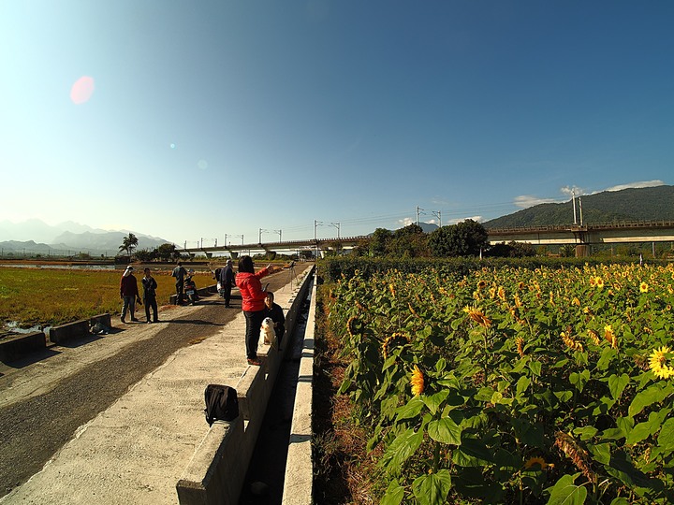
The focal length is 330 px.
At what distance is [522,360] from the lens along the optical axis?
2.11 meters

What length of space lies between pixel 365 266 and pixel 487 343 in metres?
19.4

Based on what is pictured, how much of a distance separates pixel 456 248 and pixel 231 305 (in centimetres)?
3189

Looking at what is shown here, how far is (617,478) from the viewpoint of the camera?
4.53 feet

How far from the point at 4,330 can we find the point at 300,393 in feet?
29.9

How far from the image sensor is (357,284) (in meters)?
8.97

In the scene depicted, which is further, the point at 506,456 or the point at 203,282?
the point at 203,282

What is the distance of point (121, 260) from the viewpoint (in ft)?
246

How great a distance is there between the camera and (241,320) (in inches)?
397

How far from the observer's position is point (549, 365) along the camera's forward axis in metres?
2.58

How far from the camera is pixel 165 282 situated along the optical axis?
26609 mm

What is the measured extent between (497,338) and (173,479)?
10.7ft

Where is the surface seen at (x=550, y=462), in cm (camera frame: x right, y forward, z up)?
(139, 215, -137)

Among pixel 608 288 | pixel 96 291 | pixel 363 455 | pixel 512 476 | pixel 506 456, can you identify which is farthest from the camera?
pixel 96 291

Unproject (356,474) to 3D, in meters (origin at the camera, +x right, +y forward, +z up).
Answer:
(0.17, 2.99, -2.01)

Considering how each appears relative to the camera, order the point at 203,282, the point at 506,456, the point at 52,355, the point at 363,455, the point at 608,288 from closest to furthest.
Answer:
1. the point at 506,456
2. the point at 363,455
3. the point at 608,288
4. the point at 52,355
5. the point at 203,282

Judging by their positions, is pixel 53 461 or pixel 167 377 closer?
pixel 53 461

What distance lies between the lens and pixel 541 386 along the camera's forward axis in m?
2.31

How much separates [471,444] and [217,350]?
21.0 ft

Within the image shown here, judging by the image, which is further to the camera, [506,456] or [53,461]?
[53,461]

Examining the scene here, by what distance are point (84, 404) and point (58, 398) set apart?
0.56 m

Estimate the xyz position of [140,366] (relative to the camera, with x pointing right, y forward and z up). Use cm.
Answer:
(-356, 601, -207)

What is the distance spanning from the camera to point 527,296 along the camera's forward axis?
4.67 meters
